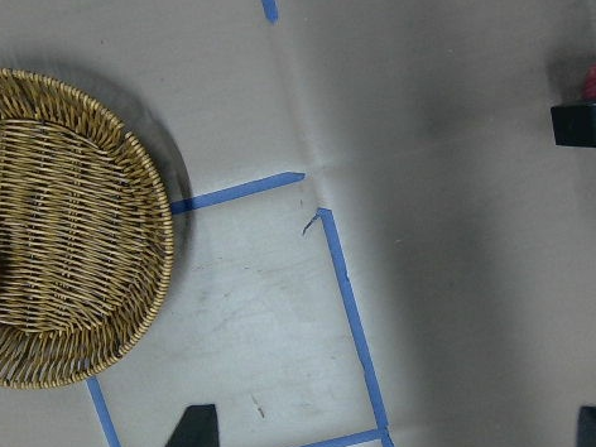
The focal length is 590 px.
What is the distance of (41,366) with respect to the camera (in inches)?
20.13

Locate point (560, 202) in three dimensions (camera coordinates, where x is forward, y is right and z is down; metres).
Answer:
(0.469, 0.215, -0.017)

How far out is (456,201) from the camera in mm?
476

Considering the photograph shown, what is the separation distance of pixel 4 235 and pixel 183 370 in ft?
0.615

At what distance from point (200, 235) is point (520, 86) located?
286 mm

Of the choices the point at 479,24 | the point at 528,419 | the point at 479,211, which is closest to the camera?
the point at 479,24

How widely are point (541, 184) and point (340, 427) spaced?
0.274 metres

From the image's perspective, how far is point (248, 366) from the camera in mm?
522

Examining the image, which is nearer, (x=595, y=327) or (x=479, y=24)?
(x=479, y=24)

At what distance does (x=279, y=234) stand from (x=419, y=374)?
0.174m

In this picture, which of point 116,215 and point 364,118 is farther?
point 116,215

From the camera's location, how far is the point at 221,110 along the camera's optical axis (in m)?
0.478

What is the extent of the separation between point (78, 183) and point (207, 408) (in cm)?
39.6

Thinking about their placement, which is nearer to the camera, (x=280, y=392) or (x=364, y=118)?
(x=364, y=118)

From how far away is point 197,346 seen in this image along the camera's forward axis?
52.2 cm

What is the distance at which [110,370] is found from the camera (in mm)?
535

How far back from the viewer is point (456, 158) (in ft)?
1.539

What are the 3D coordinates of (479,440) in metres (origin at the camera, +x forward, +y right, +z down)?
(0.518, 0.163, 0.195)

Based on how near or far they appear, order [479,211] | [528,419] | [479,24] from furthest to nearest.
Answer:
[528,419], [479,211], [479,24]

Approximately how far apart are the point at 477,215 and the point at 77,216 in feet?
1.084

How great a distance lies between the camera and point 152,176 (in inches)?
17.91

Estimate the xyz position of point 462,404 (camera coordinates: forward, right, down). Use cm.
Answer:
(51.2, 14.6, 16.1)

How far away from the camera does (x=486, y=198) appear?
0.474 m
